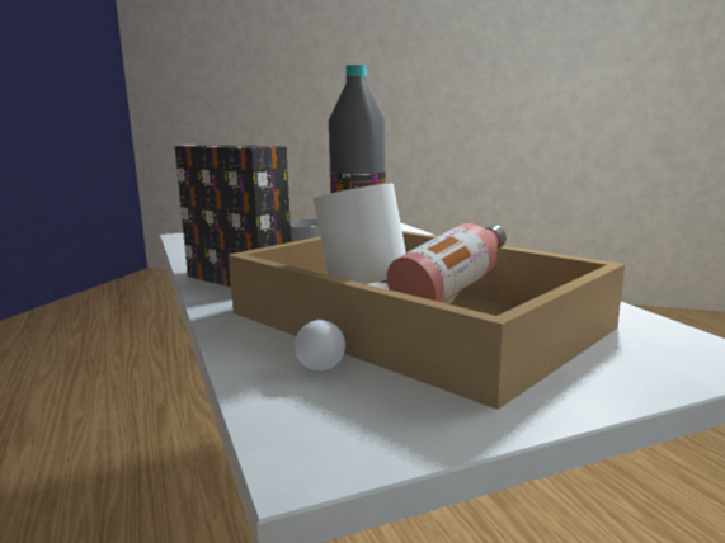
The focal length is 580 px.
Q1. From where this photo was taken, how far away is the surface at (415, 336) in inches?
A1. Roughly 20.6 inches.

Q2. 30 inches: is the bottle at (447, 263) farther than that from the camera? (Y/N)
A2. N

Q3. What's the camera's distance to the mug at (359, 232) in inches?
A3. 24.0 inches, roughly.

Q4. How far is the ball at (319, 345) from where the picture was taken in inches?
A4. The depth is 20.9 inches.

Q5. Are the camera and the surface at (268, 203) separated by more than 19 inches? (Y/N)
A5. Y

Q6. What distance separates the box at (230, 204) from the camera in inches?
A6. Depth: 31.7 inches.

Q7. The surface at (372, 138) closer than the surface at (387, 231)? (Y/N)
A7. N

